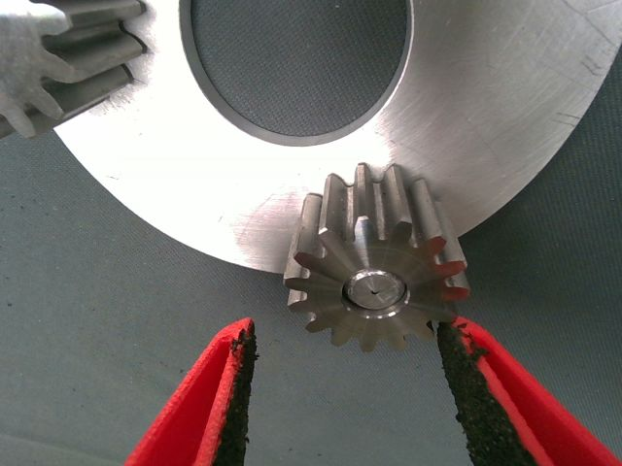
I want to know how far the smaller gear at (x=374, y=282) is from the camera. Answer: 83 mm.
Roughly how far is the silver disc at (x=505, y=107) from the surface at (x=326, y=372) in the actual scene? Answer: 121 mm.
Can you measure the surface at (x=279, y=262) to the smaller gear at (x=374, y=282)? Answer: 37 mm.
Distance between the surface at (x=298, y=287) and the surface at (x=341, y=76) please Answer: 50 mm.
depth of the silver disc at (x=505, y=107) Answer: 85 mm.
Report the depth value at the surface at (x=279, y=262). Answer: 112 mm.
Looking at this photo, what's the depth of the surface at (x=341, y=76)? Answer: 87 mm.
